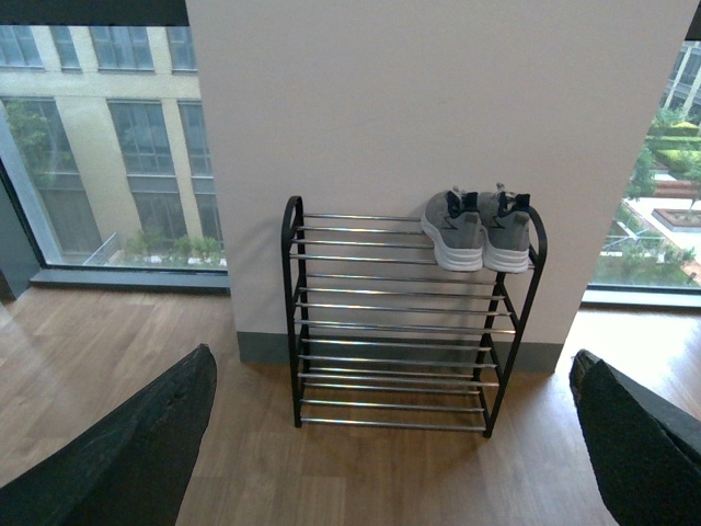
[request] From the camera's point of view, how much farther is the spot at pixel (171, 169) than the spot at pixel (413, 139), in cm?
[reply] 52.1 centimeters.
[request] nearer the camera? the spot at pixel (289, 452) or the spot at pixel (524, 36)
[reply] The spot at pixel (524, 36).
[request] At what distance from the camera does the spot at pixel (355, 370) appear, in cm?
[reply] 111.4 centimeters.
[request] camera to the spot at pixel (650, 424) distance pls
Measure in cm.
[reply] 7.5 centimeters.
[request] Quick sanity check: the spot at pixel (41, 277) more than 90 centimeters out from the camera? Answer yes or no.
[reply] Yes.
